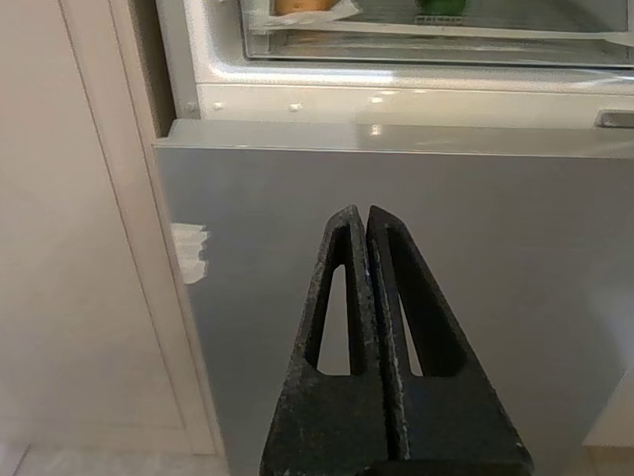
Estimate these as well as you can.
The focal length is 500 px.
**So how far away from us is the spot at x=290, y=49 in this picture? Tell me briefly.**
54.0 centimetres, roughly.

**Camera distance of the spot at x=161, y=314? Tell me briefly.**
Somewhere near 78.0 centimetres.

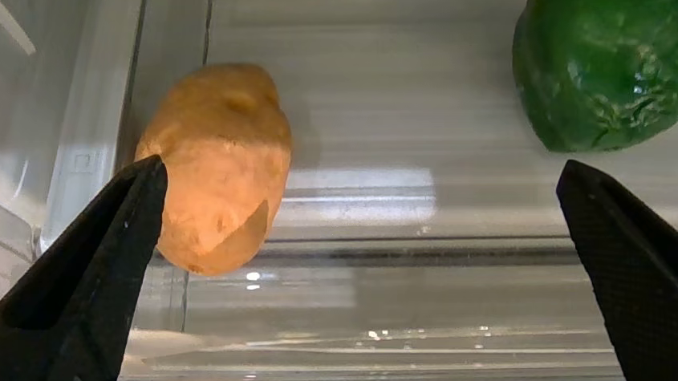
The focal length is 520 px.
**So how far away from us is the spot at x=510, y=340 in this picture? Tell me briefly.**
27.6 centimetres, roughly.

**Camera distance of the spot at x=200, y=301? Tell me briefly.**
Somewhere near 28.3 centimetres.

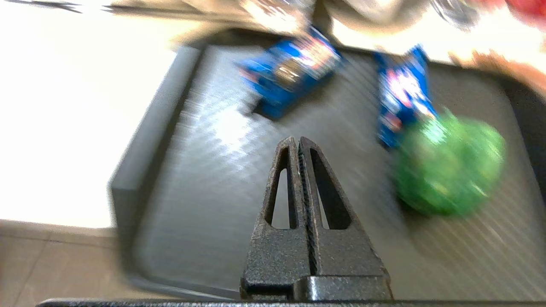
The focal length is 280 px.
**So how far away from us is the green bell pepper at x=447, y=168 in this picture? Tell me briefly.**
21.7 centimetres, roughly.

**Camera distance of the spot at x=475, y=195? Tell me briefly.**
Somewhere near 21.1 centimetres.

